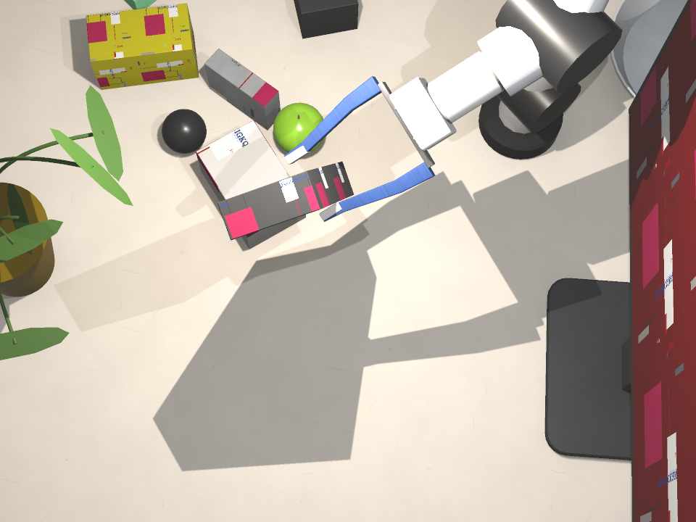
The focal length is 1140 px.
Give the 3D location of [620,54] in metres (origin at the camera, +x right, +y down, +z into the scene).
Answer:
(0.362, -0.275, 1.517)

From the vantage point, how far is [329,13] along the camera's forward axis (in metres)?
1.485

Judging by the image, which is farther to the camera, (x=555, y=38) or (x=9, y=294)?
(x=9, y=294)

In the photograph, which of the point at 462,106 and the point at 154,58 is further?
the point at 154,58

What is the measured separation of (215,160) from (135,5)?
274 millimetres

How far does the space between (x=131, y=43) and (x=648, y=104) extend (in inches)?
25.09

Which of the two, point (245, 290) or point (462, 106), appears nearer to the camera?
point (462, 106)

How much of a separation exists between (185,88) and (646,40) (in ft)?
2.029

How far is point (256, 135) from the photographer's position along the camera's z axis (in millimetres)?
1416

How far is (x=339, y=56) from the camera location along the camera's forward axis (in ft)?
5.003

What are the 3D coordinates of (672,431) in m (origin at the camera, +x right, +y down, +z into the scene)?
(0.315, 0.166, 1.110)

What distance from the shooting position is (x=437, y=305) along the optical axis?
4.641 feet

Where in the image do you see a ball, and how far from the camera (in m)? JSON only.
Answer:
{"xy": [184, 131], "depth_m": 1.428}

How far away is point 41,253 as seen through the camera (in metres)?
1.312

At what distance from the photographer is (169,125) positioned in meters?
1.432

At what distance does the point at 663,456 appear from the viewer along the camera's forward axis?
113.7 cm

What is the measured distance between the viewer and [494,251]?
4.719 feet

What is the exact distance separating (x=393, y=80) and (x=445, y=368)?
1.298 ft
